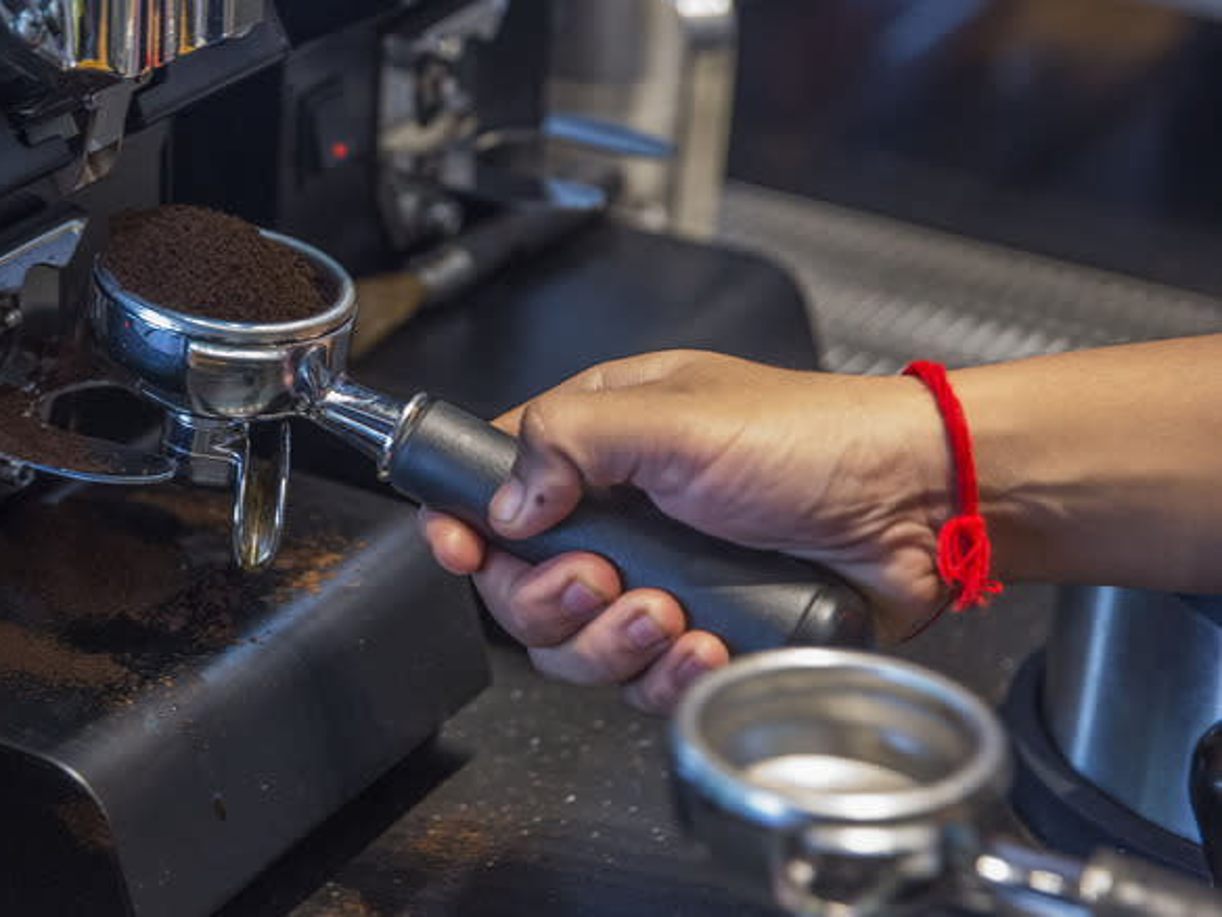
Question: how far away is the red string bracelet at pixel column 967, row 520 from the camera in this shot
Use m. Answer in a sentence.
Answer: Relative to the camera, the red string bracelet at pixel column 967, row 520 sits at a depth of 0.713 metres.

Question: Give the depth of the black portafilter handle at pixel column 632, row 539 relative to the camera. Use m. Answer in a sentence.
Answer: In this image, the depth of the black portafilter handle at pixel column 632, row 539 is roughly 0.679 metres.

Question: is the surface at column 729, row 273 more distant from the lens than the surface at column 725, row 495
Answer yes or no.
Answer: yes

Question: What distance separates the surface at column 430, row 80 from the camera (m)? Answer in a sentence.
Answer: The camera is separated from the surface at column 430, row 80 by 0.899 metres.

Question: Tell me the distance from the viewpoint to the surface at column 438, row 212. Use m. Answer in a sentence.
Answer: From where the picture was taken, the surface at column 438, row 212 is about 0.938 metres away.

Question: how far is it the red string bracelet at pixel column 967, row 520 to the black portafilter handle at pixel column 632, row 539
Use m. Answer in a sentence.
Answer: The red string bracelet at pixel column 967, row 520 and the black portafilter handle at pixel column 632, row 539 are 0.096 metres apart.

Question: how far between the surface at column 725, row 495 and the surface at column 729, row 273
Use m. Answer in a sentence.
Answer: Measured point to point, the surface at column 725, row 495 and the surface at column 729, row 273 are 0.309 metres apart.

